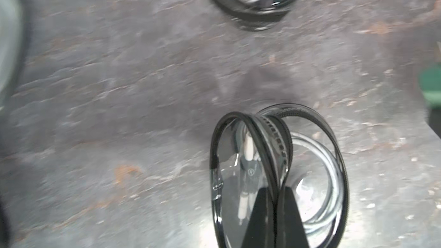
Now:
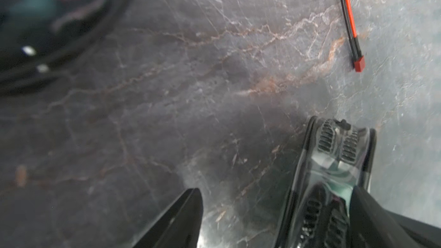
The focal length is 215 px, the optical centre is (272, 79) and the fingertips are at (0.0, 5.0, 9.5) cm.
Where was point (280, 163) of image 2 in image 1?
[392, 82]
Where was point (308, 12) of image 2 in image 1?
out of view
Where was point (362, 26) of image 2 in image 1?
out of view
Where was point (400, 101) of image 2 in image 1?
out of view
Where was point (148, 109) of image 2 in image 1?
[311, 37]
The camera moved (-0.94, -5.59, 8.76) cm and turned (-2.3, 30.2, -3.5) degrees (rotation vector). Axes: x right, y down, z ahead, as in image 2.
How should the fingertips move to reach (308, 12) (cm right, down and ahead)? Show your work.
Same point in image 1: out of view, so can't triangulate
Estimated depth ≈ 16.7 cm
Right of the camera ≈ 2.8 cm
Down from the camera ≈ -4.9 cm
Offset = (right, down, depth) - fingertips = (2.8, -4.9, 16.7) - (0.0, 5.0, 9.5) = (2.8, -9.9, 7.2) cm
If I closed now, would that point be between the fingertips? no
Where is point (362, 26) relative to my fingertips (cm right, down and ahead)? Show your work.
Same point in image 1: out of view, so can't triangulate
Estimated depth ≈ 22.5 cm
Right of the camera ≈ 9.4 cm
Down from the camera ≈ -5.2 cm
Offset = (right, down, depth) - fingertips = (9.4, -5.2, 22.5) - (0.0, 5.0, 9.5) = (9.4, -10.2, 13.0) cm
If I closed now, would that point be between the fingertips? no
